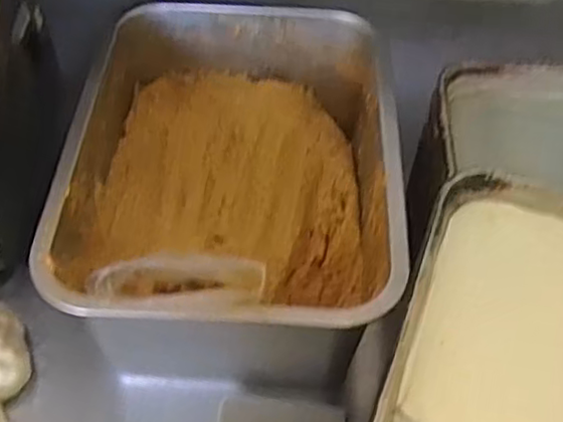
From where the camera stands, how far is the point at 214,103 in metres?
0.693

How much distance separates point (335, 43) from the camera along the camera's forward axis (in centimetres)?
67.9

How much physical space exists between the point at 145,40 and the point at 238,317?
34.1 centimetres

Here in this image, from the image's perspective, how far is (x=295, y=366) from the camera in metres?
0.574

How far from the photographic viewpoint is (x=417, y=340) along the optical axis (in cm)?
40.7

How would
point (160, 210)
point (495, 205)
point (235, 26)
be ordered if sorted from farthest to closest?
point (235, 26), point (160, 210), point (495, 205)

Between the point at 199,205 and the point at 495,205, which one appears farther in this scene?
the point at 199,205

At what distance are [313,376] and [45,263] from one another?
248mm

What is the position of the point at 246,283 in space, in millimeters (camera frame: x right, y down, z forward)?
(-24, 50, 452)

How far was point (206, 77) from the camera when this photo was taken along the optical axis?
0.718 m

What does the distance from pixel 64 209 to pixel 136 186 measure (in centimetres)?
11.8

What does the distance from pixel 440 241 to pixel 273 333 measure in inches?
7.32

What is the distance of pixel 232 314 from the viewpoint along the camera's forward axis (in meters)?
0.449

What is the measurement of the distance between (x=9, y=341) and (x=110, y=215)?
0.136 metres

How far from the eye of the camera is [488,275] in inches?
17.65

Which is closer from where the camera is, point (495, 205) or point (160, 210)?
point (495, 205)

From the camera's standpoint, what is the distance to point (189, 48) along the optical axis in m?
0.696

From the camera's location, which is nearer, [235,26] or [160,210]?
[160,210]

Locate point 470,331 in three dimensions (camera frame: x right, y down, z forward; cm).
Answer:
(11.8, 7.6, 42.1)

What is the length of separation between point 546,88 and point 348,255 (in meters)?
0.227

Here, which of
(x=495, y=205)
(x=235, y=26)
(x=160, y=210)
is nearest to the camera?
(x=495, y=205)

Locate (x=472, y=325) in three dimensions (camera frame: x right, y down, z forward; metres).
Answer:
(0.120, 0.073, 0.424)

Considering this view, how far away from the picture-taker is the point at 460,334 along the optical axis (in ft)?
1.373
